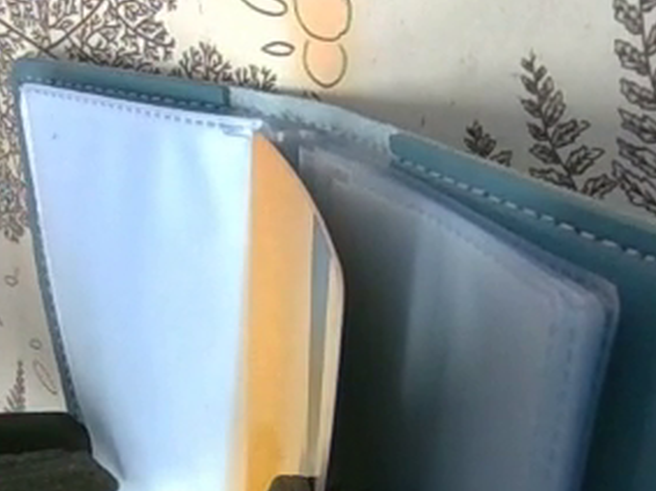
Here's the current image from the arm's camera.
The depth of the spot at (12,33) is 203mm.
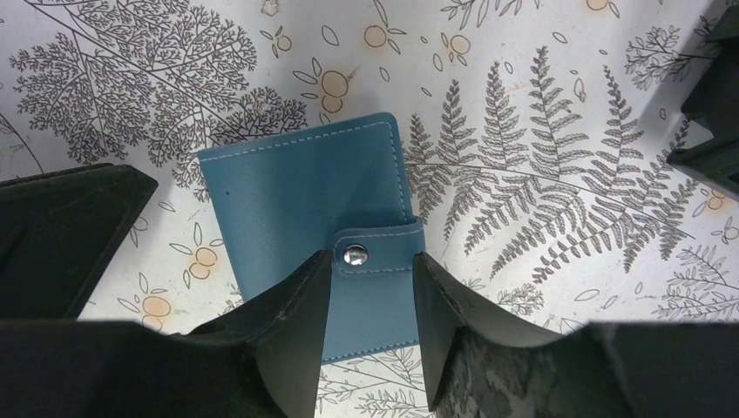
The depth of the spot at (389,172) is 145mm.
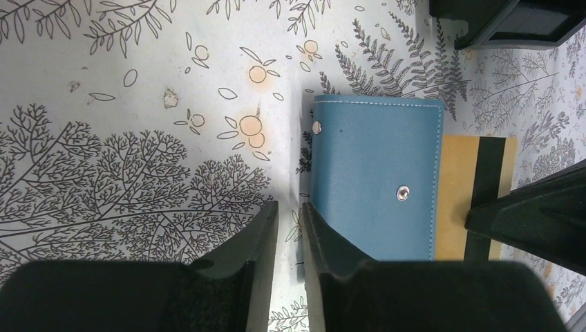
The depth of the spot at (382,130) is 154mm.
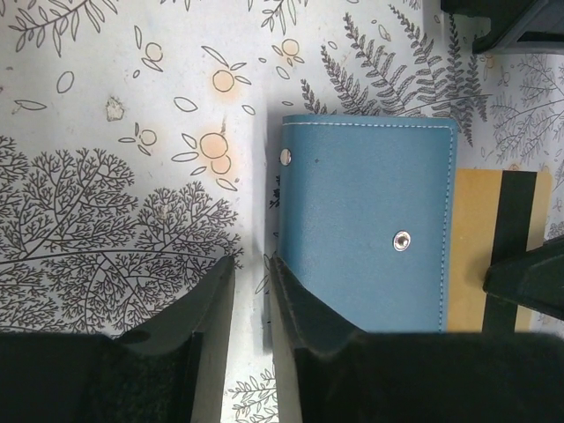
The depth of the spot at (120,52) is 119mm.
